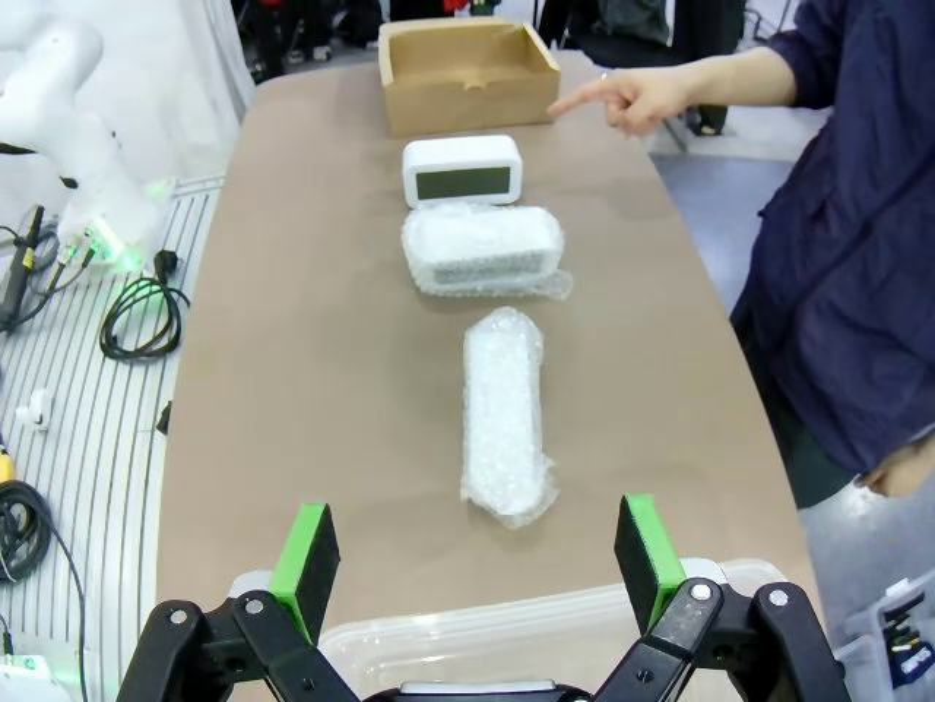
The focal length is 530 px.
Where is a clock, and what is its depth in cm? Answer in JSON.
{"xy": [459, 168], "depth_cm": 57.4}
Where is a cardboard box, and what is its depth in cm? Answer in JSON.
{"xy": [440, 62], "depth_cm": 78.7}
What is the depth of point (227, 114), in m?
1.800
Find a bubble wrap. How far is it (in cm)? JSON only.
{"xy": [507, 481], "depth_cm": 36.8}
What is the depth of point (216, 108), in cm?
170.8
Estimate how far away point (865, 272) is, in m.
0.415
